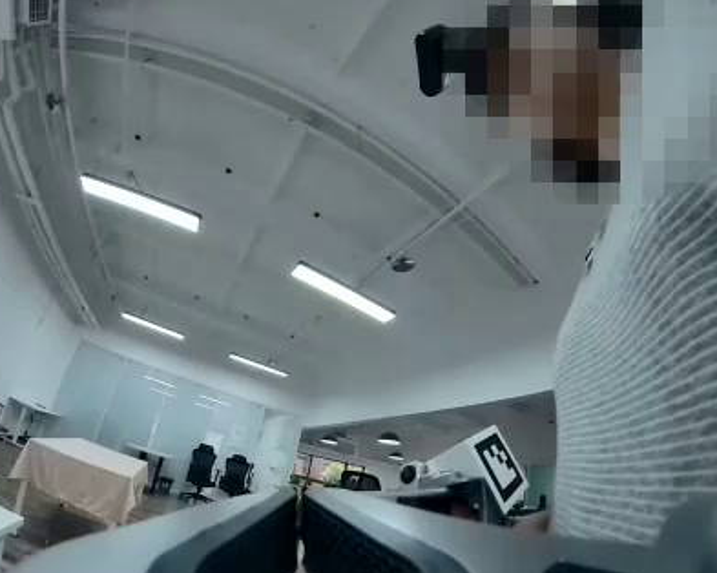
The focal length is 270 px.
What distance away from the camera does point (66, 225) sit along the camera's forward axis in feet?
8.606

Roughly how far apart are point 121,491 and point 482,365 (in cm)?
365.1

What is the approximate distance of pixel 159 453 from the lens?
3454 millimetres

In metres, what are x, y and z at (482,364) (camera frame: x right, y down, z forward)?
(1.466, 0.838, 3.090)

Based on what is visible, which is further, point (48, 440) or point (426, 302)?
point (426, 302)

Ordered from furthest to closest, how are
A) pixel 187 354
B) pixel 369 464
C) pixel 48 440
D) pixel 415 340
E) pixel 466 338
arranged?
pixel 369 464
pixel 187 354
pixel 415 340
pixel 466 338
pixel 48 440

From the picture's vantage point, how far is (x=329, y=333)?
16.720 feet

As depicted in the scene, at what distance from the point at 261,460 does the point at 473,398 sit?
449.9 centimetres

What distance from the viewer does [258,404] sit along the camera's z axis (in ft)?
17.480

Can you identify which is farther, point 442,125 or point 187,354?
point 187,354

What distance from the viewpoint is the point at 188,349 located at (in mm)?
4995

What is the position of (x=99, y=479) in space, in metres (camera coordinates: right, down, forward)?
(-1.665, 1.201, 0.990)

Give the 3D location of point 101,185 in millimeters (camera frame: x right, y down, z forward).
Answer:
(-2084, -1013, 1725)

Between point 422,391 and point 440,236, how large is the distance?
199.7 centimetres

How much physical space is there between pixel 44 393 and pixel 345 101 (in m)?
6.192

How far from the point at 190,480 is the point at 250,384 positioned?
2.428 metres

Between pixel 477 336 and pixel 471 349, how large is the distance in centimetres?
17.2

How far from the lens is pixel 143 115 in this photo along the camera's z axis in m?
2.084

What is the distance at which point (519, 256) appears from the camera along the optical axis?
9.341 ft

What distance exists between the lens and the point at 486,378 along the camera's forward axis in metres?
2.957

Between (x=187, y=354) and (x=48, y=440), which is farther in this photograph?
(x=187, y=354)

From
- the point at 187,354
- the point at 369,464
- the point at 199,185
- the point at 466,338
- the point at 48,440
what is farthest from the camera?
the point at 369,464

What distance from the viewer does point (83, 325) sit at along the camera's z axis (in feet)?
12.554
